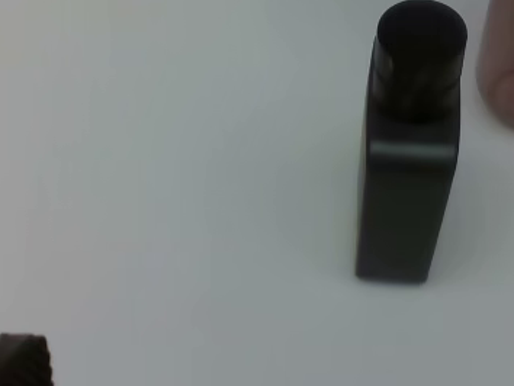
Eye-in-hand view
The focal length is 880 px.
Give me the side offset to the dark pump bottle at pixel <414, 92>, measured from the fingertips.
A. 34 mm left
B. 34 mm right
B
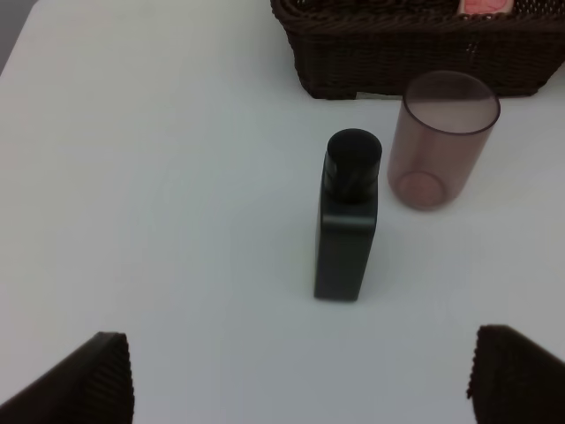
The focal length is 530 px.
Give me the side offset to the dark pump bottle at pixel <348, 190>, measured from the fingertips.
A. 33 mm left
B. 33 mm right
B
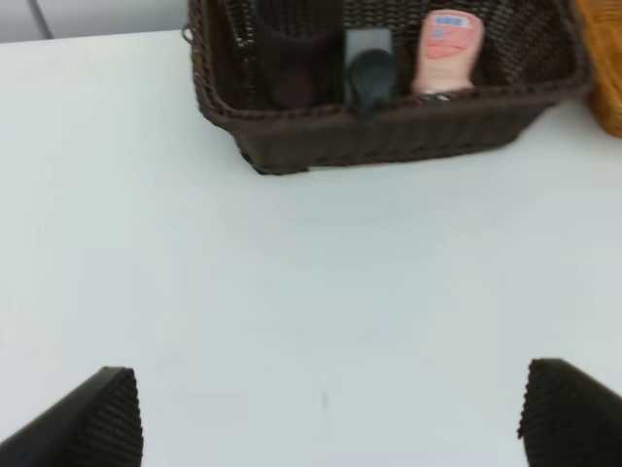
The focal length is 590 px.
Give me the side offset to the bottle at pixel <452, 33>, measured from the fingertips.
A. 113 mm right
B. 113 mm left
A
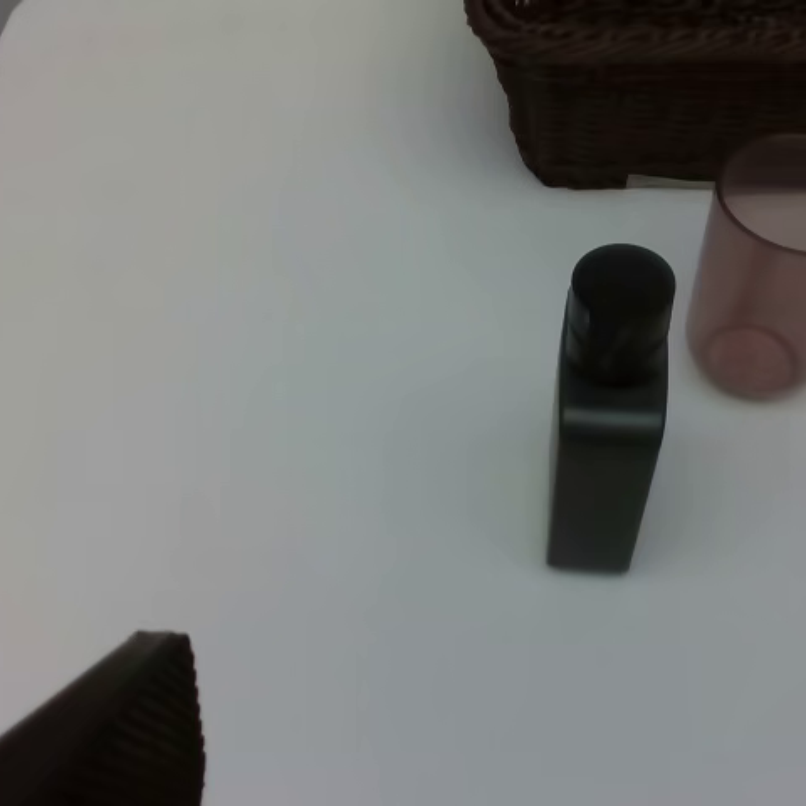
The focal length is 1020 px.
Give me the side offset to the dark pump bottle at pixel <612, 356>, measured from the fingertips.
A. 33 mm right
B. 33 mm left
A
